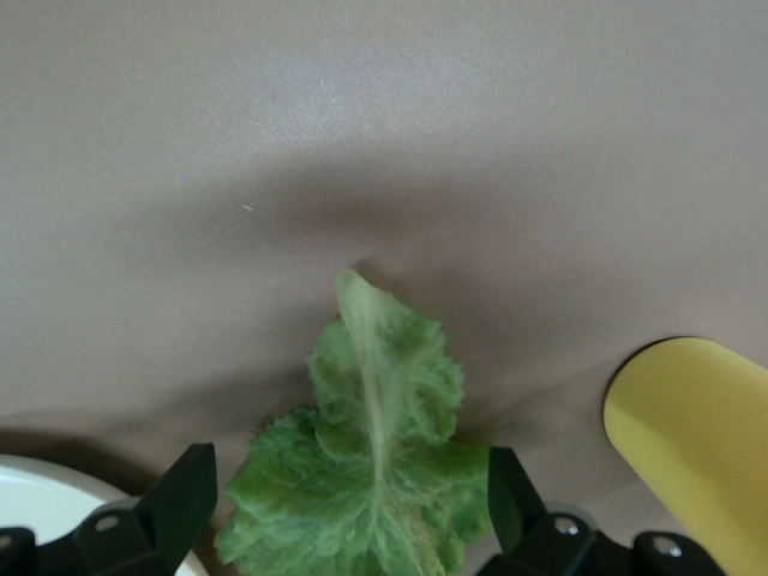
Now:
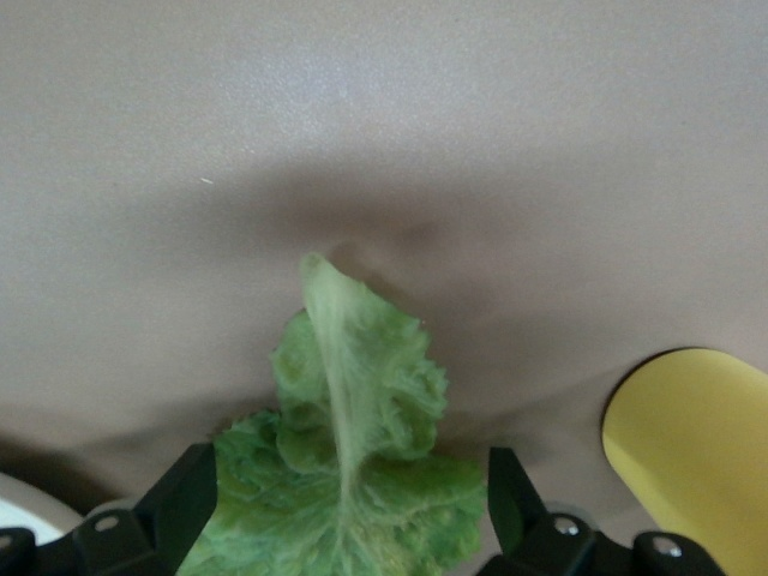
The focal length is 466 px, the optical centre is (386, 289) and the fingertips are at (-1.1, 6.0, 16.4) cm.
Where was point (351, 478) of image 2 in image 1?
[383, 462]
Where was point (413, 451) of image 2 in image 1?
[436, 438]
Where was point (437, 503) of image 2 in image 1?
[459, 482]
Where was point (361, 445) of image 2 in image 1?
[391, 433]
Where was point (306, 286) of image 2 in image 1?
[342, 297]
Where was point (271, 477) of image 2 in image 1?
[310, 465]
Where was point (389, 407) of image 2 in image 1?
[414, 399]
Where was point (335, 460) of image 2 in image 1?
[368, 447]
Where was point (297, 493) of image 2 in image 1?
[334, 479]
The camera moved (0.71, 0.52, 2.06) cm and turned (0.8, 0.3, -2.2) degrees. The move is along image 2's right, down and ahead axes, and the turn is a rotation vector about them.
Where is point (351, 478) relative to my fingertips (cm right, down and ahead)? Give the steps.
In image 1: (383, 462)
Lens distortion: small
Corrected for the turn = (383, 462) rotated by (-0.8, -0.3, 2.2) degrees = (374, 469)
Parallax in x = 374 - 351 = 23 px
Pixels from centre = 374 - 386 = -12 px
Depth = (focal length × move right - pixels from centre × move ahead) / parallax = (466 × 0.71 - (-12) × 2.06) / 23 = (330.86 - (-24.72)) / 23 = 355.58 / 23 = 15.5 cm
Right of the camera = (x - centre x) × depth / focal length = (351 - 386) × 15.5 / 466 = -1.2 cm
Down from the camera = (y - centre y) × depth / focal length = (478 - 289) × 15.5 / 466 = 6.3 cm
Offset = (right, down, depth) - fingertips = (-1.2, 6.3, 15.5) - (-1.1, 6.0, 16.4) = (-0.1, 0.3, -0.9) cm
Between the fingers? yes
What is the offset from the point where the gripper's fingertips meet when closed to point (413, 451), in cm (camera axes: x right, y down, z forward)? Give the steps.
In image 1: (436, 438)
Lens distortion: small
Corrected for the turn = (436, 438) rotated by (-0.8, -0.3, 2.2) degrees = (428, 447)
Parallax in x = 428 - 413 = 15 px
Pixels from centre = 428 - 386 = 42 px
Depth = (focal length × move right - pixels from centre × move ahead) / parallax = (466 × 0.71 - 42 × 2.06) / 15 = (330.86 - 86.52) / 15 = 244.34 / 15 = 16.3 cm
Right of the camera = (x - centre x) × depth / focal length = (413 - 386) × 16.3 / 466 = 0.9 cm
Down from the camera = (y - centre y) × depth / focal length = (451 - 289) × 16.3 / 466 = 5.7 cm
Offset = (right, down, depth) - fingertips = (0.9, 5.7, 16.3) - (-1.1, 6.0, 16.4) = (2.0, -0.3, -0.1) cm
Between the fingers? maybe
